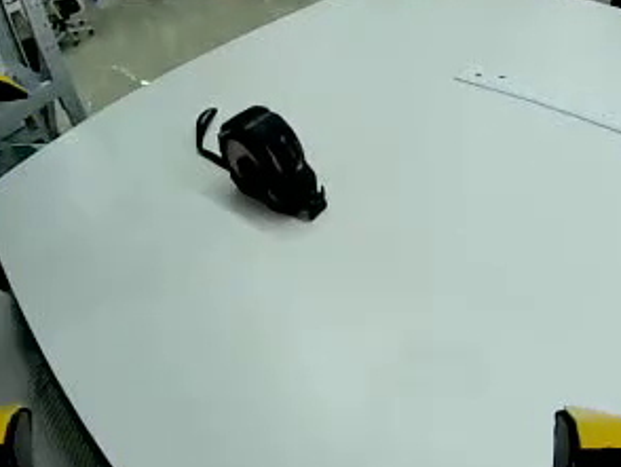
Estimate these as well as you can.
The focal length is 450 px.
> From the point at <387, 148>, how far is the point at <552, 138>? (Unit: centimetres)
18.9 cm
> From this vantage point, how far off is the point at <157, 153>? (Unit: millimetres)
522 mm
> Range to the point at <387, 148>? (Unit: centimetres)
45.8 cm
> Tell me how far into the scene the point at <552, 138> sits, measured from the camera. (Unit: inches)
17.2 in
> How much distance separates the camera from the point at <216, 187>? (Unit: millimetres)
455 mm
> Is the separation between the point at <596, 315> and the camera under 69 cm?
Yes
